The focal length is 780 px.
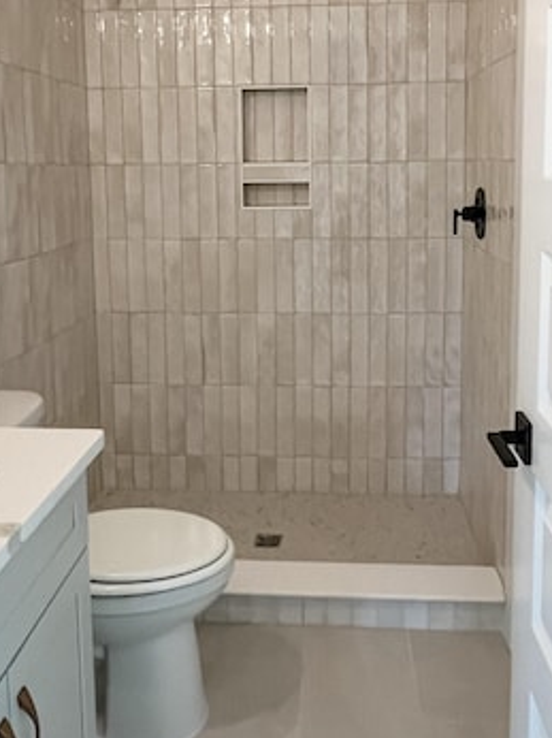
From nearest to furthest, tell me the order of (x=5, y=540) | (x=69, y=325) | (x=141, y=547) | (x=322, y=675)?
(x=5, y=540) < (x=141, y=547) < (x=322, y=675) < (x=69, y=325)

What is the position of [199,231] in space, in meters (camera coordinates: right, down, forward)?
(-0.27, -0.50, 2.74)

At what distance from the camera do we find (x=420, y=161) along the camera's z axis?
2.60 m

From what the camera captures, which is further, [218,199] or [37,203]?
[218,199]

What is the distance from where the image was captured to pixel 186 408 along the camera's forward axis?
9.56 ft

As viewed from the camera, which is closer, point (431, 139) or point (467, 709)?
point (467, 709)

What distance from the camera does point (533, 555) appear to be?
3.85ft

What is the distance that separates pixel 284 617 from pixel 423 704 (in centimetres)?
45

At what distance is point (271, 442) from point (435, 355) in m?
0.67

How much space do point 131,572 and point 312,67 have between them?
1.72 m

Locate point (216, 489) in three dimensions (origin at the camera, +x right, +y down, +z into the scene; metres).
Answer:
(-0.21, 0.41, 2.99)

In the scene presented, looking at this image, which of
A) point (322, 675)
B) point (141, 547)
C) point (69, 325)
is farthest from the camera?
point (69, 325)

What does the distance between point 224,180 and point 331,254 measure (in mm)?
457

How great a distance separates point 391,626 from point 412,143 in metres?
1.49

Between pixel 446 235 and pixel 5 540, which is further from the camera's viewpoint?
pixel 446 235

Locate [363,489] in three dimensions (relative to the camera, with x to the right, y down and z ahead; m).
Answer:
(0.32, 0.40, 2.92)

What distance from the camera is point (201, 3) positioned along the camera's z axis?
8.23ft

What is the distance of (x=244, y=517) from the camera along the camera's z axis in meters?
2.80

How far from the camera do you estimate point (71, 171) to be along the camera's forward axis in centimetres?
250

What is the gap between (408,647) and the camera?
219 cm

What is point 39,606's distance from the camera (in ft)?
3.87

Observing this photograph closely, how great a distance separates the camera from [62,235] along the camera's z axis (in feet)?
8.02

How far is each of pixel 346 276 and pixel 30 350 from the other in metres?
1.11
